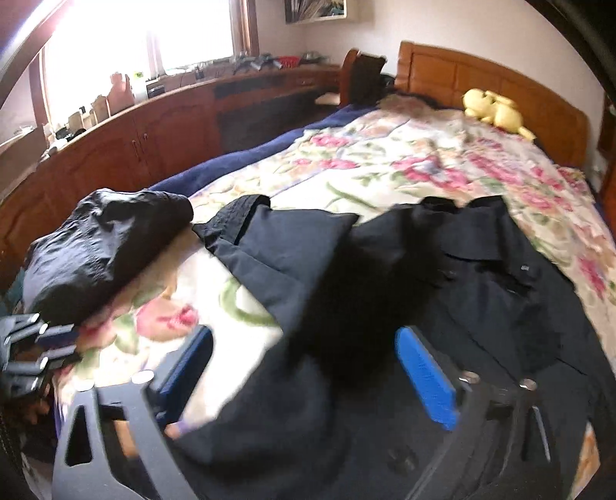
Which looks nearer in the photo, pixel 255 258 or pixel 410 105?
pixel 255 258

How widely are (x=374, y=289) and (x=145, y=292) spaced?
0.293 m

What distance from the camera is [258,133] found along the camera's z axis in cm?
119.9

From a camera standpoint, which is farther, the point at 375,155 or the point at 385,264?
the point at 375,155

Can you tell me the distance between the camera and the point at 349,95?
0.955m

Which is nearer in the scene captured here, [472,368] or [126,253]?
[472,368]

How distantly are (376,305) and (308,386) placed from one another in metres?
0.106

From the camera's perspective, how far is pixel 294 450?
14.3cm

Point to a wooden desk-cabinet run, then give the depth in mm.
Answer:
(161, 130), 771 mm

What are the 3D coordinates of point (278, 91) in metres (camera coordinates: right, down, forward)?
(-0.177, -1.006, 1.144)

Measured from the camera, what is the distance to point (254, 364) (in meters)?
0.207

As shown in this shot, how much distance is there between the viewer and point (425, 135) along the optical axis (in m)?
0.737

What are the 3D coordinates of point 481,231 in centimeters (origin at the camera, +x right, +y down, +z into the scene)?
(26.8, -4.7, 29.6)

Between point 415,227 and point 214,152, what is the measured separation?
42.80 inches

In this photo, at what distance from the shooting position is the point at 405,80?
3.901ft

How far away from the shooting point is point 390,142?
2.134 ft

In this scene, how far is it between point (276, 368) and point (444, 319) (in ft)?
0.602

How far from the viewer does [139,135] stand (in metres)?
0.701

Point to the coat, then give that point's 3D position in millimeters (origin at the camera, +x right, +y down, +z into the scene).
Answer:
(481,269), at (235, 11, 262)
